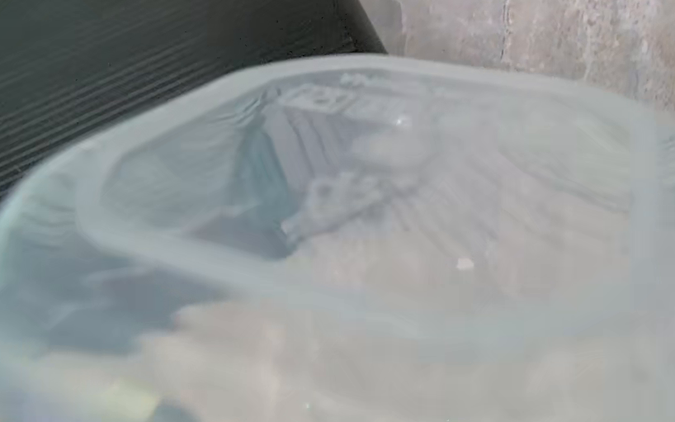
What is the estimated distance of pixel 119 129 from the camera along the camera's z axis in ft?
0.888

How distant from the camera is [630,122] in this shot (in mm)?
291

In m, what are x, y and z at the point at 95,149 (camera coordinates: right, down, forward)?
(-0.112, -0.029, 0.268)

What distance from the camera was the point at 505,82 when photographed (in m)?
0.306

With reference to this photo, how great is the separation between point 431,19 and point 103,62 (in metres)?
0.190

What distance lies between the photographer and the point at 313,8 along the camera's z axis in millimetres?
274

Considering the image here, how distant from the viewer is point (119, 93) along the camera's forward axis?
27.7cm

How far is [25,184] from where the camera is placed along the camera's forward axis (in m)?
0.267

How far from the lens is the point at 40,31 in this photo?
0.300 metres

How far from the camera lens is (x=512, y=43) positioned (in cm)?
32.2

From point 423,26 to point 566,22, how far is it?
0.087 m

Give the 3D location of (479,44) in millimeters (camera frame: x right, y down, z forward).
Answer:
(88, -95, 325)

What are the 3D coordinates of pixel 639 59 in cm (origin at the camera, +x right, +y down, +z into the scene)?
(17.7, -8.2, 30.4)

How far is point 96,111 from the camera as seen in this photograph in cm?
27.5
